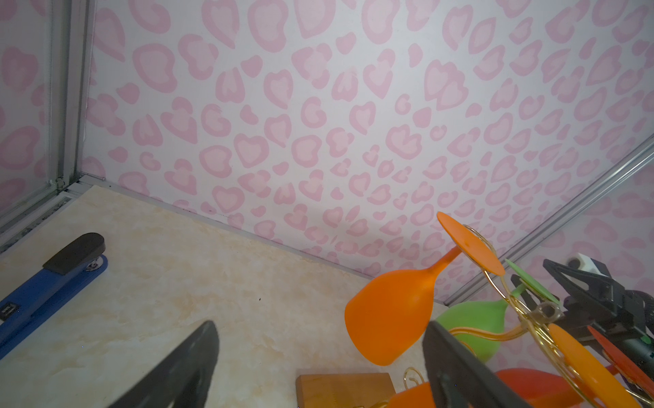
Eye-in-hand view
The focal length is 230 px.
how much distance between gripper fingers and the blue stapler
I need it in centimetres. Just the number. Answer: 37.3
